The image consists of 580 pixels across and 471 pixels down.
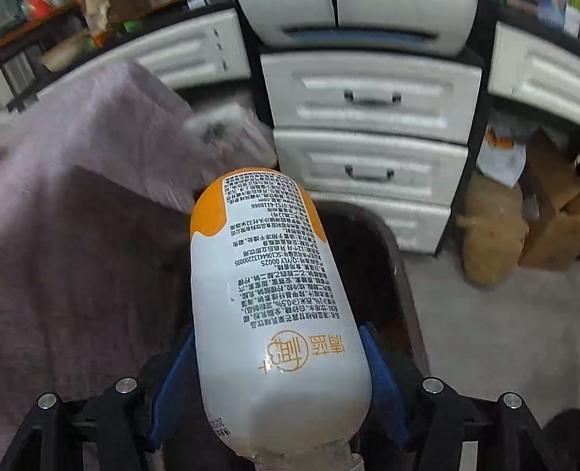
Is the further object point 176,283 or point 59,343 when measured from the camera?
point 176,283

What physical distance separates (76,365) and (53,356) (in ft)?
0.065

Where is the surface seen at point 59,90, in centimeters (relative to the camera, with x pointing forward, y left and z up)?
(36.3, 41.9, 28.0)

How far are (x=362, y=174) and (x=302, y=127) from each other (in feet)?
0.563

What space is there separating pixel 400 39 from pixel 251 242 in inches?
19.27

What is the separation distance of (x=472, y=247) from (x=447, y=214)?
0.142 meters

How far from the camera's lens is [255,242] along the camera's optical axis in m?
0.098

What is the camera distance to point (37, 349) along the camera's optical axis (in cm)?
10.2

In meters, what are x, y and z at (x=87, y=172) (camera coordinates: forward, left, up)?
(0.138, 0.117, 0.039)

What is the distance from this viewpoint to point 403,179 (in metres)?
0.621

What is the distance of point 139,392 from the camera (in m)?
0.067

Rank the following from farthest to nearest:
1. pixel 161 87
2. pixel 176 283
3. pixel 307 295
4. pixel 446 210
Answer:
pixel 446 210 → pixel 161 87 → pixel 176 283 → pixel 307 295

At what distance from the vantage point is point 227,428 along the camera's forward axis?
0.226 feet

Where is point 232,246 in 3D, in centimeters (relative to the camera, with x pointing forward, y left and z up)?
(9.8, 1.9, -0.4)

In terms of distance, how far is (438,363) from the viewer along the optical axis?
632 mm

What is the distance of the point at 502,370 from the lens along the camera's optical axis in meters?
0.575

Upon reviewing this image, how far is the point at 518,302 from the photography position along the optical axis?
68.4cm

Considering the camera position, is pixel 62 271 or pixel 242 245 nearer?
pixel 242 245

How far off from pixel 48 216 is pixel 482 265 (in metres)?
0.870

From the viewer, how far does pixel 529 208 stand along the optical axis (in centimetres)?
68.5

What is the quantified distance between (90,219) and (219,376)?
136mm

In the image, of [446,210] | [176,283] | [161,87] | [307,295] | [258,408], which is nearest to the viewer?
[258,408]

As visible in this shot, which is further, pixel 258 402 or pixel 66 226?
pixel 66 226
